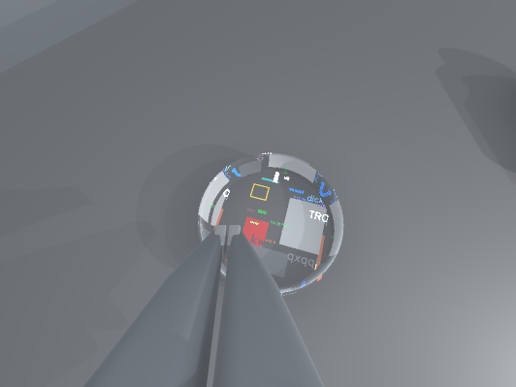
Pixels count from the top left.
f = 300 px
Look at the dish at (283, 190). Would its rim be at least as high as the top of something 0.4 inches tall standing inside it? yep
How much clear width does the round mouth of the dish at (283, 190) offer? 3.3 inches
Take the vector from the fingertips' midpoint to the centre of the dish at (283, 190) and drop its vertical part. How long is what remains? 1.1 inches
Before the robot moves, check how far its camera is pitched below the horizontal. 67 deg
